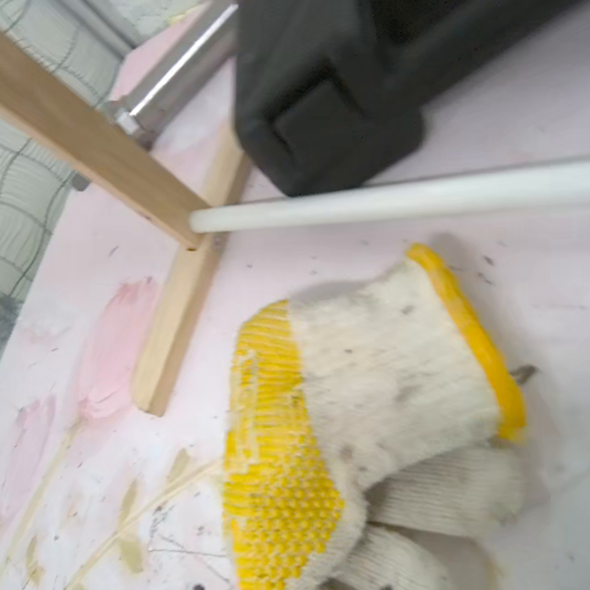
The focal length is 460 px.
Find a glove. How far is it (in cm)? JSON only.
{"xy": [371, 380], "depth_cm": 16.8}
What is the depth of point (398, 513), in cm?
16.3
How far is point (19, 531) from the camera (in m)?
0.349
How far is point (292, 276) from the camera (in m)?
0.244
